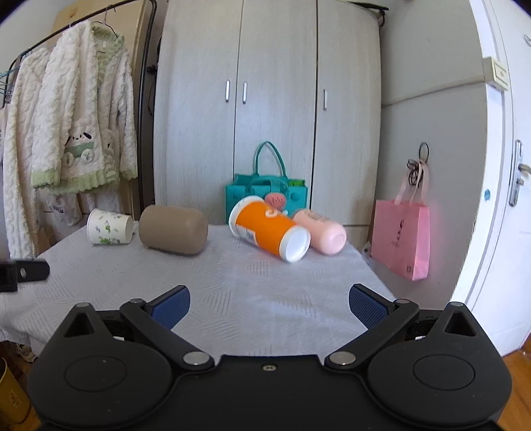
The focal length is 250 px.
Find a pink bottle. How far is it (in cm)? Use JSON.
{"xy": [329, 235], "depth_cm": 41.1}
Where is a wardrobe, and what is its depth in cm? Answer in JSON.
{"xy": [249, 72], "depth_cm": 88.9}
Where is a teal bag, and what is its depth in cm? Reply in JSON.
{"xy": [255, 184], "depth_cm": 89.9}
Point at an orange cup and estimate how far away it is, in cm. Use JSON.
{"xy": [253, 220], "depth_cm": 41.7}
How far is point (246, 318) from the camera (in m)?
0.256
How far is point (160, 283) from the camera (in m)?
0.302
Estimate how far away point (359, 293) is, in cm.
11.4
